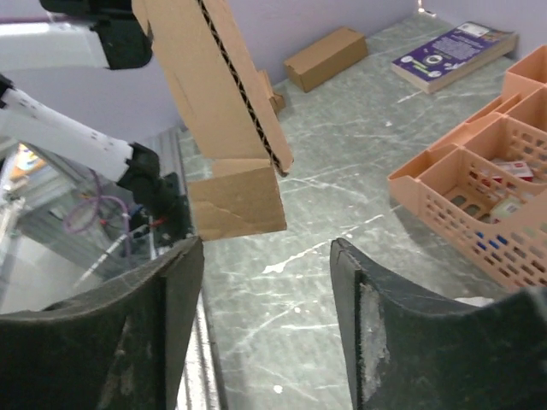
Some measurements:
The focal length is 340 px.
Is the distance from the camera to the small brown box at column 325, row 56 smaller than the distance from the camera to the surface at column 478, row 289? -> no
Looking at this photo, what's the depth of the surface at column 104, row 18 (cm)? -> 42.4 centimetres
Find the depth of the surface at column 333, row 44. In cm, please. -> 80.7 centimetres
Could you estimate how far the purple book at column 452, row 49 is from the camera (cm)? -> 69.5 centimetres
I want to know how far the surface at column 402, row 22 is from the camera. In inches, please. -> 33.8 inches
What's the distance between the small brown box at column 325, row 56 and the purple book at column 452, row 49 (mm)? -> 271 millimetres
